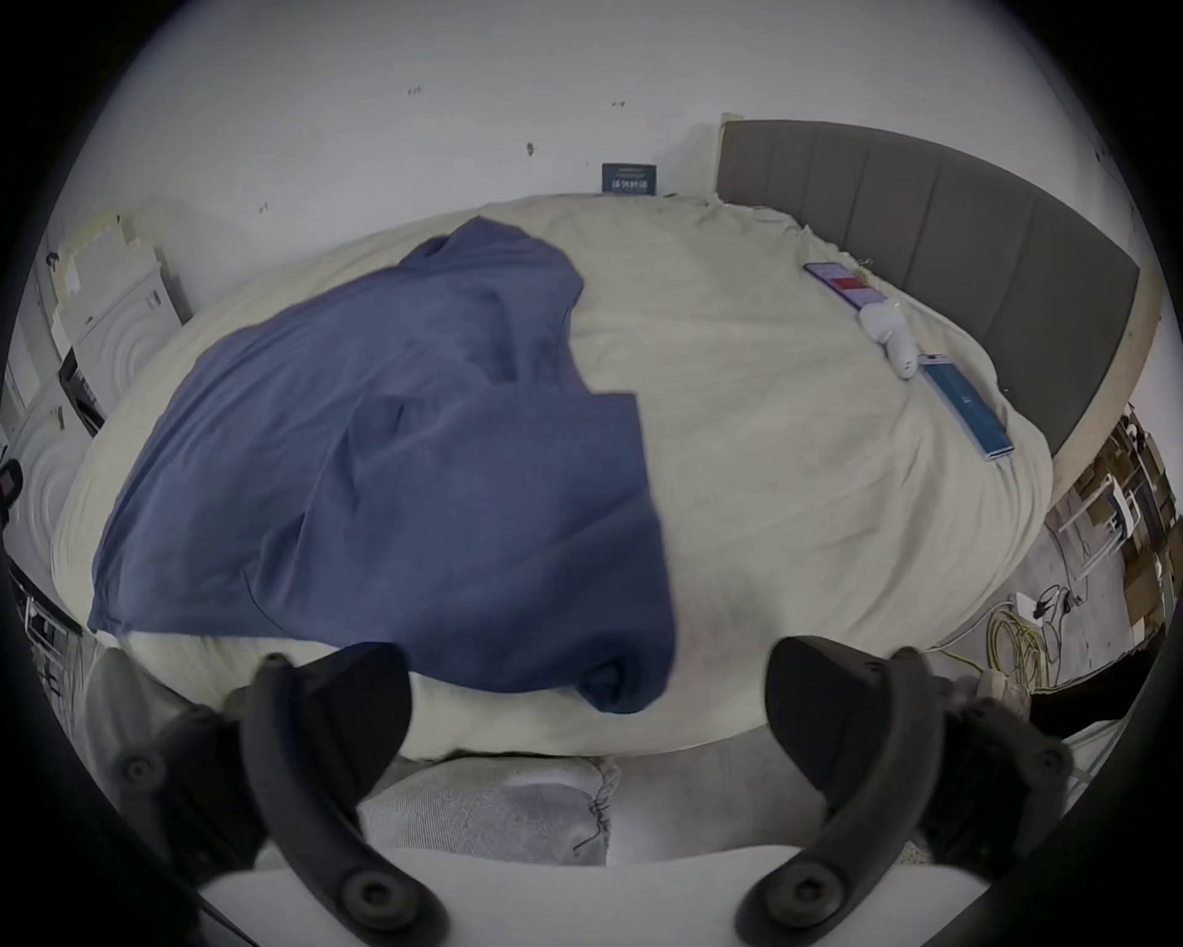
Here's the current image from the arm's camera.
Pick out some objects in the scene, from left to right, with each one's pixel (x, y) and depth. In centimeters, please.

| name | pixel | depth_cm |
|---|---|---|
| blue t-shirt | [415, 454] | 17.6 |
| dark blue box | [617, 178] | 85.8 |

